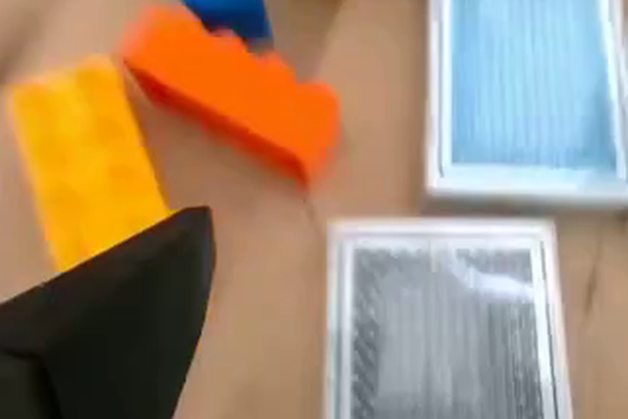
### Which way, up or down in the wrist camera picture, should the jaws move so they point straight at the grey card pack?
(A) up
(B) down
B

### Please report the distance between the lens and the grey card pack.
(A) 27.3 cm
(B) 13.1 cm
(C) 39.4 cm
(D) 18.9 cm
D

